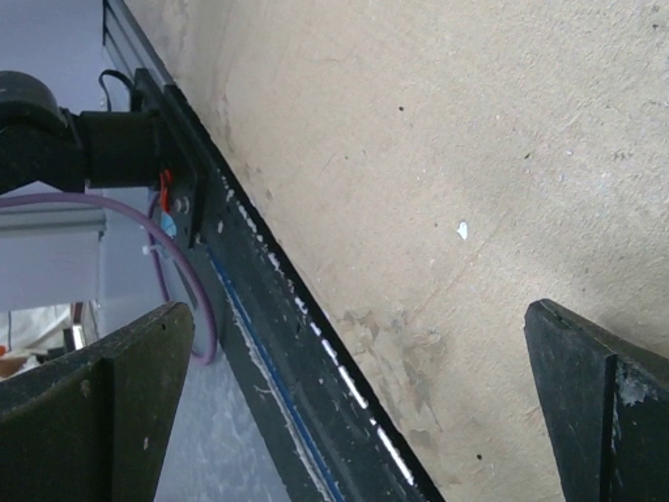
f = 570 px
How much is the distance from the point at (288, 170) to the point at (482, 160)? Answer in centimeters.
Approximately 14.6 cm
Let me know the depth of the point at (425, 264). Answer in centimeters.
Approximately 21.2 cm
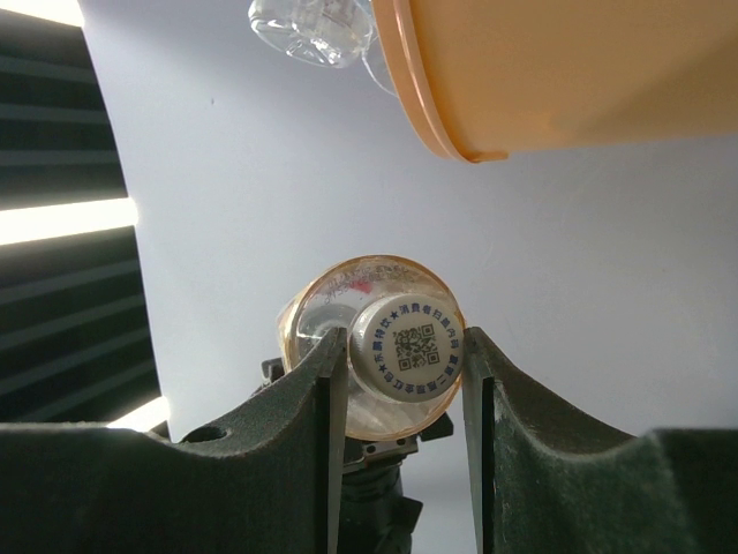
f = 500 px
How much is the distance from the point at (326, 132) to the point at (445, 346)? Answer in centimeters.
Approximately 56.5 cm
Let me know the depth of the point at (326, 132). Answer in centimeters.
Approximately 64.8 cm
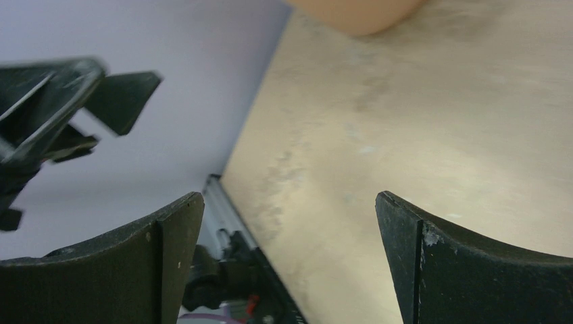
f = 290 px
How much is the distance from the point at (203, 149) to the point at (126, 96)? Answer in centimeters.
Approximately 38.9 cm
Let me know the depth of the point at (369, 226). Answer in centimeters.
Approximately 36.8 cm
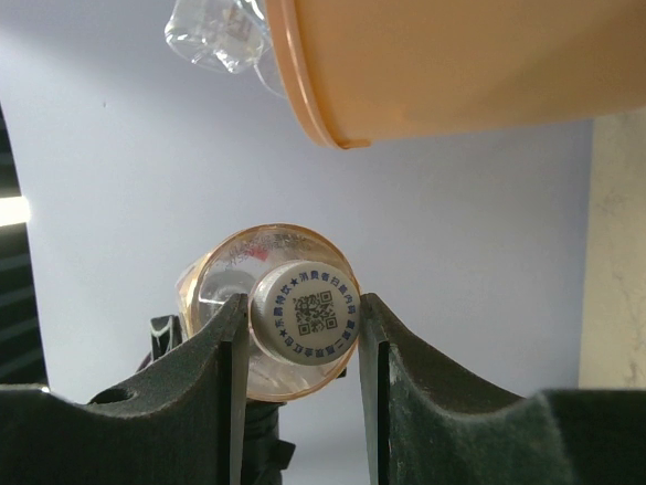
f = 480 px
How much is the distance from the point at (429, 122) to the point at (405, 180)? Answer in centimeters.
Approximately 30.5 cm
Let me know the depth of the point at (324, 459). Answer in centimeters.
Approximately 75.4 cm
